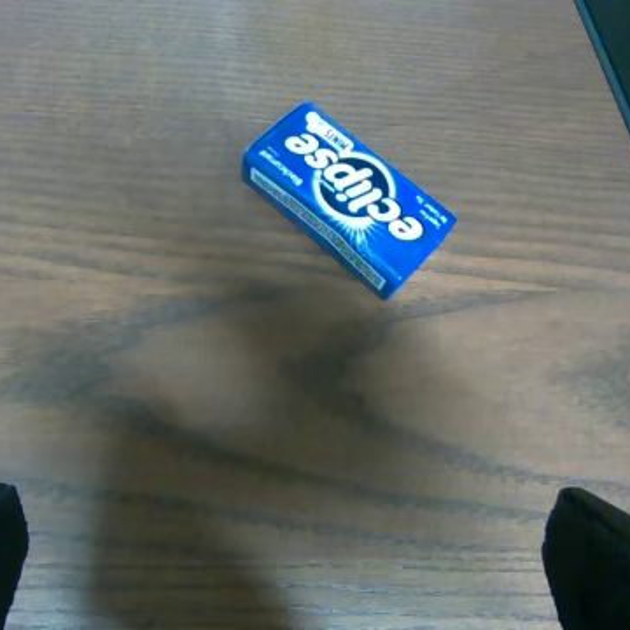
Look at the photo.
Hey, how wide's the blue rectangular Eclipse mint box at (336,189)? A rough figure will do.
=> 4 centimeters wide.
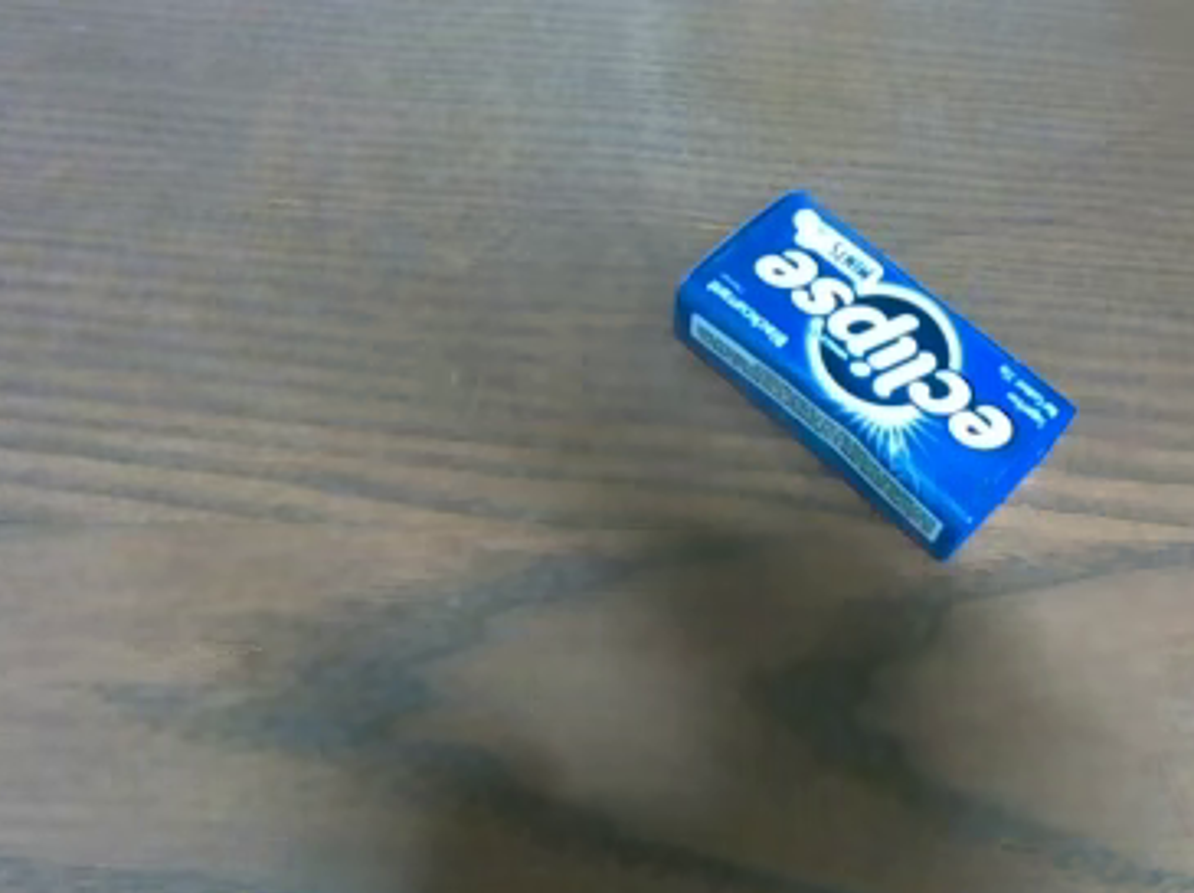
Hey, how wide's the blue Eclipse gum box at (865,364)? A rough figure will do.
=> 4 centimeters wide.
